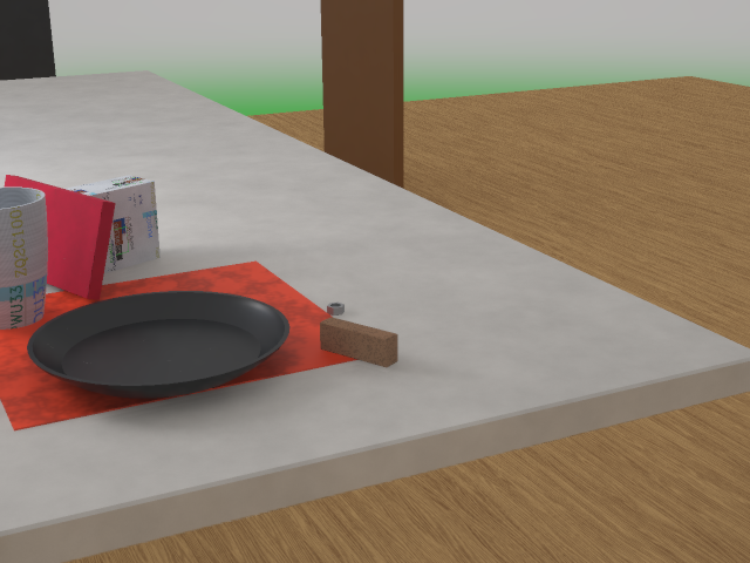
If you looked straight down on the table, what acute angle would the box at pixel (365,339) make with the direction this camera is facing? About 54°
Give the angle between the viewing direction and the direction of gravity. About 71°
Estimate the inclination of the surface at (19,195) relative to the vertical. About 1°
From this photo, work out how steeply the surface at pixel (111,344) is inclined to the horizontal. About 0°
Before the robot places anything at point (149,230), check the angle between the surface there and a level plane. About 90°
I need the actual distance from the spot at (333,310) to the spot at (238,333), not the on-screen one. About 0.090 meters
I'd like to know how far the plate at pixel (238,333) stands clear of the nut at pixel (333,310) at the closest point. About 0.061 meters
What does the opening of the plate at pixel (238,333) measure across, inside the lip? About 0.182 meters
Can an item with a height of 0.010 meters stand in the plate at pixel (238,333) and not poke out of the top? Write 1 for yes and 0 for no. 1
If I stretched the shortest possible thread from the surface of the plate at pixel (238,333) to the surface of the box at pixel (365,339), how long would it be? About 0.023 meters
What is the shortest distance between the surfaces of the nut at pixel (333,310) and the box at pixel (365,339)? About 0.065 meters
